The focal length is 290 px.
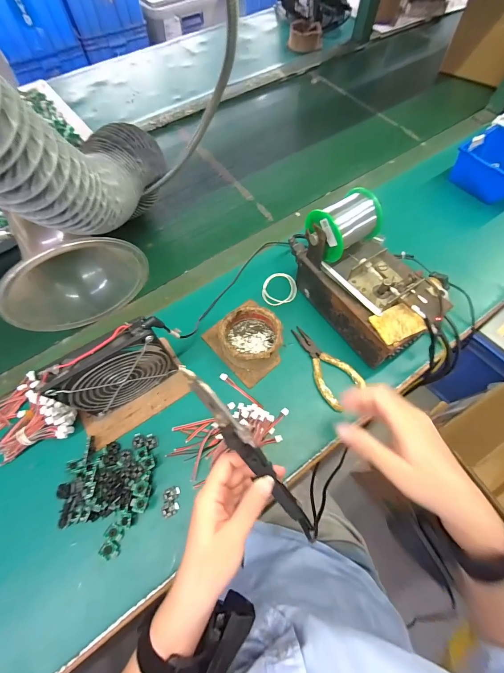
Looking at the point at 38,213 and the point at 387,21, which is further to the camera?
the point at 387,21

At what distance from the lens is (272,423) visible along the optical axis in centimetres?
36.9

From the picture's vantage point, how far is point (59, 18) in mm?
1612

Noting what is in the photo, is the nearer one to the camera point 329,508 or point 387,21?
point 329,508

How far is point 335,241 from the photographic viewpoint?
0.360m

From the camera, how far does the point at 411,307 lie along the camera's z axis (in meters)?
0.355

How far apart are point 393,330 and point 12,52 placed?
2.479m

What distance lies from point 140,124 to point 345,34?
0.732 metres

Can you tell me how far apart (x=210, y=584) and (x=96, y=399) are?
0.220 m

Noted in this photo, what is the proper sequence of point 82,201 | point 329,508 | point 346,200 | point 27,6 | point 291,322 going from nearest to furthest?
point 82,201 → point 346,200 → point 291,322 → point 329,508 → point 27,6

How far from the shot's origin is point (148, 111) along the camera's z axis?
69.0 cm

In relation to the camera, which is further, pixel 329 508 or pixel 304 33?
pixel 304 33

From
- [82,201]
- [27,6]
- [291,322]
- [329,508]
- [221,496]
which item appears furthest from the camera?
[27,6]

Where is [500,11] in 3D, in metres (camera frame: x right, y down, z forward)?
(0.549, -0.715, 0.633)

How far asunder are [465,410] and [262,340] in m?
0.587

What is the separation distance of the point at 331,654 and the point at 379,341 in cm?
29.0

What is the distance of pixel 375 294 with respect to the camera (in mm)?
377

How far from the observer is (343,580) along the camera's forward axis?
1.297 ft

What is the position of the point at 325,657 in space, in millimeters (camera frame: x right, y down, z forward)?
(57, 250, 224)

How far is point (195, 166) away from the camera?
608mm

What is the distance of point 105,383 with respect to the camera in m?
0.318

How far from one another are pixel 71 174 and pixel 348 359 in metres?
0.384

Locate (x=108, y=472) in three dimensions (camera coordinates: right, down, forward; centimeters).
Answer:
(-17.0, 16.1, 34.0)
